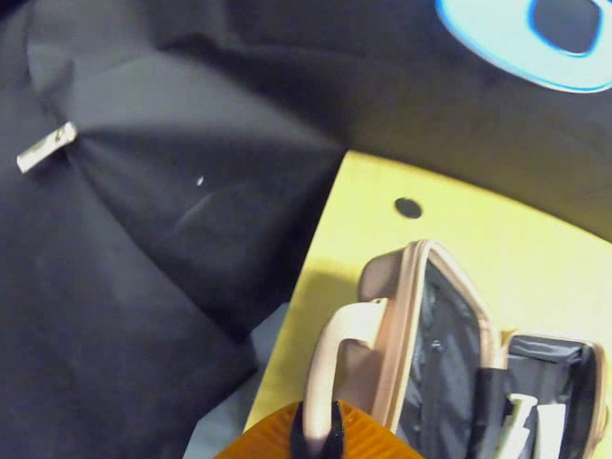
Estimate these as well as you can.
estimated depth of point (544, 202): 468 mm
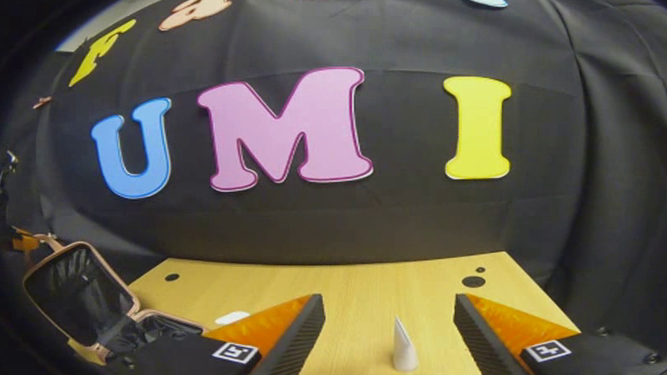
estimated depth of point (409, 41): 415 mm
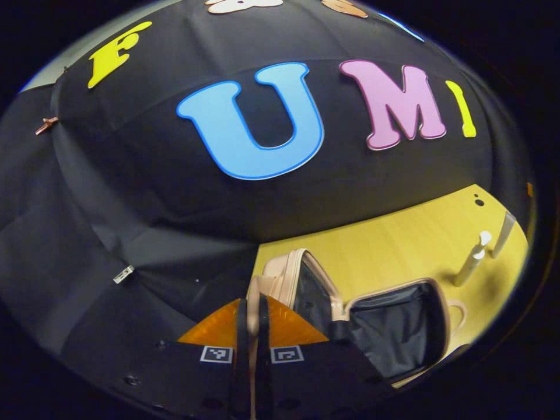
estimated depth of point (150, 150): 399 mm
